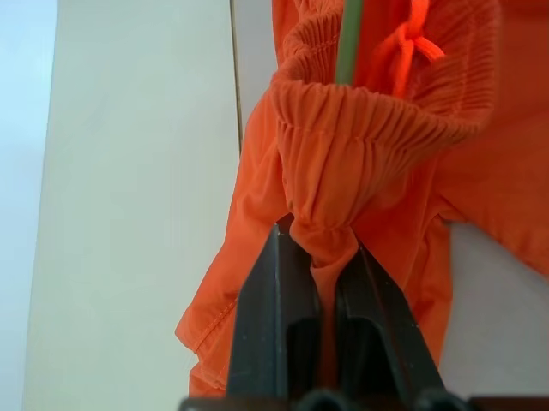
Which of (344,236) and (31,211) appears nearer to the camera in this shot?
(344,236)

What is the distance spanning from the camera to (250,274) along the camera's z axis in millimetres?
66

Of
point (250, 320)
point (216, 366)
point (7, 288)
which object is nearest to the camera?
point (250, 320)

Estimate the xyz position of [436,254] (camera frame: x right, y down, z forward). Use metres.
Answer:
(0.089, 0.027, 0.187)

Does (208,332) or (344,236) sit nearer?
(344,236)

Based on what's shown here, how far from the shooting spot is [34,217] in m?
0.519

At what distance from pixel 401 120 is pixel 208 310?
0.084 m

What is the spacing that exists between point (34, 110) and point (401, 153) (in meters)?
0.668

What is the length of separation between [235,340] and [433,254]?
0.522 feet

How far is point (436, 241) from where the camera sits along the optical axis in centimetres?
18.9

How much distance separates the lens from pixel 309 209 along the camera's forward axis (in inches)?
2.53

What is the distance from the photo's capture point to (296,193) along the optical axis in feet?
0.212

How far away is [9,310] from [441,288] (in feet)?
1.814

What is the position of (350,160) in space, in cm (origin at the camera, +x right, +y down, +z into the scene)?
(1.3, -0.8, 6.1)

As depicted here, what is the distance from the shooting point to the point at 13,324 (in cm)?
46.7

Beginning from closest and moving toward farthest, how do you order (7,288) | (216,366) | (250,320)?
(250,320) → (216,366) → (7,288)

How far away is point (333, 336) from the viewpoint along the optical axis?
0.066 meters

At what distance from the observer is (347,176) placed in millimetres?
62

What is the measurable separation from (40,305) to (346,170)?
1.946ft

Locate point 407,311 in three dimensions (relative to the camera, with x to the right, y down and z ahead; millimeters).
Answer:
(25, 20, 63)

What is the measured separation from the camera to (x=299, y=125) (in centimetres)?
6.0

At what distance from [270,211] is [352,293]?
0.046 meters

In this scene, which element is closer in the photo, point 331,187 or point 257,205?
point 331,187
